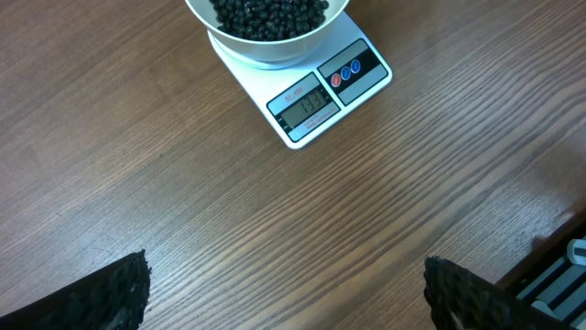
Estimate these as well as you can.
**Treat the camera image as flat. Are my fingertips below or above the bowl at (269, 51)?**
below

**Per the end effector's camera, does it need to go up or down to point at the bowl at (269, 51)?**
up

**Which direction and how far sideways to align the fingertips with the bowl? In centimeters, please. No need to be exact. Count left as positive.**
+2

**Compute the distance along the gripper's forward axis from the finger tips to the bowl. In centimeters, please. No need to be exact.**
22

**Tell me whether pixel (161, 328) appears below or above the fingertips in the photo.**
below

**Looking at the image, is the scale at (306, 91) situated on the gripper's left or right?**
right

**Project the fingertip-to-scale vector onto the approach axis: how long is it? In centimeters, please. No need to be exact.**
27

